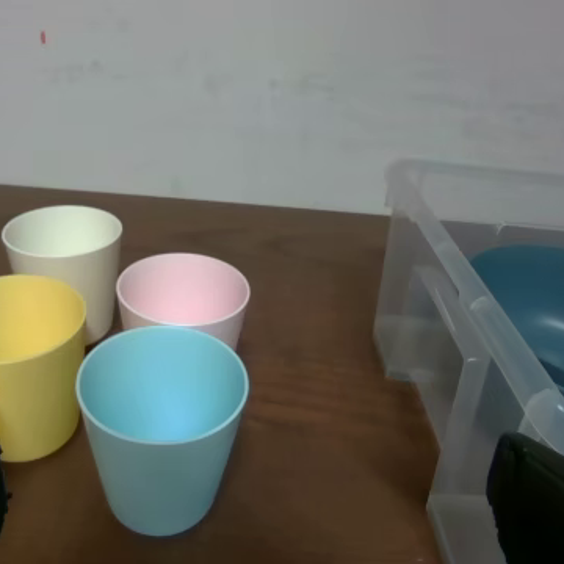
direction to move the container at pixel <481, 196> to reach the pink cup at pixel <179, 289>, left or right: left
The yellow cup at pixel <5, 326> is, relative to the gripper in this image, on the left.
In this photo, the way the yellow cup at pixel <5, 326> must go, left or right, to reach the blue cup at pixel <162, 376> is right.
